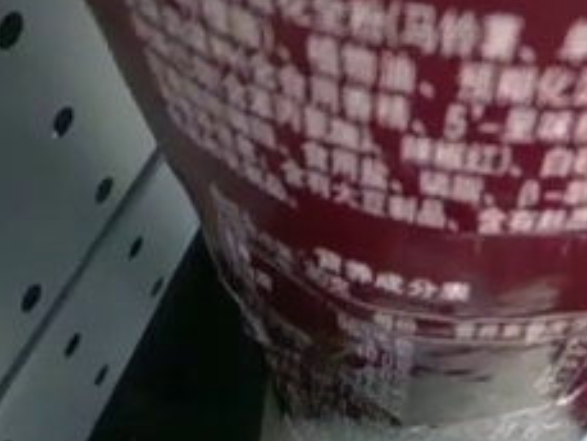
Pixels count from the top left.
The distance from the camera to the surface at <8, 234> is 0.138 meters.
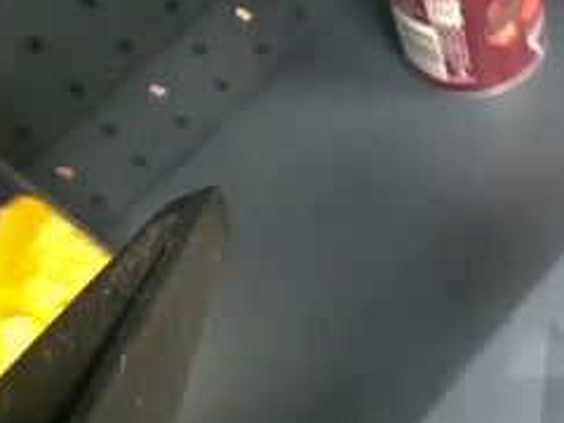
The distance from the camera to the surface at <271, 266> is 0.321 meters.
